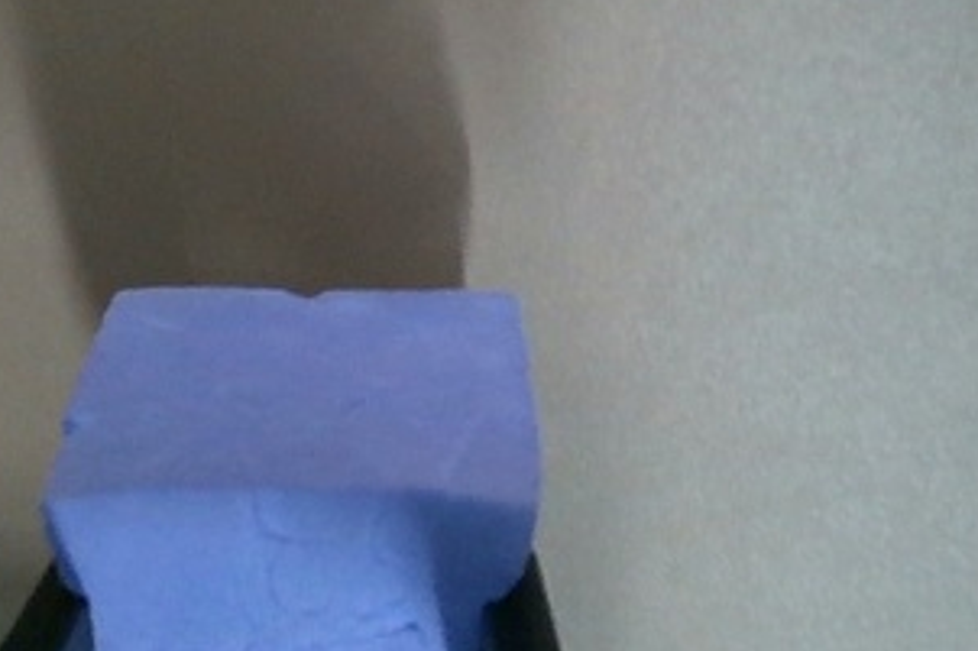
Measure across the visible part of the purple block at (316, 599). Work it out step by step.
Actual span: about 4.5 cm
Edges: (89, 599), (490, 599)
Apparent span = 490 - 89 = 401 px
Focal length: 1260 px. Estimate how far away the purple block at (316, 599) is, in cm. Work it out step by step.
Depth = focal length * actual span / apparent span = 1260 * 4.5 / 401 = 14.1 cm
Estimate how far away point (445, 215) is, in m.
0.214
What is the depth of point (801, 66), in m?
0.199
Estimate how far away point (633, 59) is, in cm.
20.1
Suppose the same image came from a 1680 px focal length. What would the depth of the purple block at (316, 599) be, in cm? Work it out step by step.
Depth = focal length * actual span / apparent span = 1680 * 4.5 / 401 = 18.9 cm
